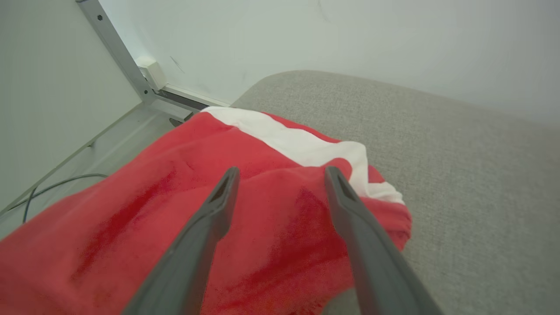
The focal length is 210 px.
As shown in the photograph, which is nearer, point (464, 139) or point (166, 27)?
point (464, 139)

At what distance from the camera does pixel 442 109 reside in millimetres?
216

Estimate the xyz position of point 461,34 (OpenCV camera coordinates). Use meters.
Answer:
(0.254, -0.185, 0.278)

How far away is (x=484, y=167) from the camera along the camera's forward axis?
162 millimetres

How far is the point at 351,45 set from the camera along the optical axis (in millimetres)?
355

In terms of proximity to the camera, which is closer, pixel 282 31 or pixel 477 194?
pixel 477 194

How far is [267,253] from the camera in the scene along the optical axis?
4.10 inches

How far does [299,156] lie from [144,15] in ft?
2.129

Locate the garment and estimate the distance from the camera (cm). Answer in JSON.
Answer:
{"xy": [131, 227], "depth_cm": 11.5}

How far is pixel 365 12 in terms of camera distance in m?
0.315

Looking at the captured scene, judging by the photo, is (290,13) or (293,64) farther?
(293,64)

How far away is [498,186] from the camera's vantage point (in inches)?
5.92

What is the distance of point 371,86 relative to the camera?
0.829ft

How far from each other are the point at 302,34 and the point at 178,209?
0.384 meters

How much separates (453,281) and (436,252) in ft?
0.055

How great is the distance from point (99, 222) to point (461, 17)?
437 mm

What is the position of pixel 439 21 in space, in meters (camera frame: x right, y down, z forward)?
(0.223, -0.204, 0.280)

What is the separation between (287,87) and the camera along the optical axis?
26.4 cm
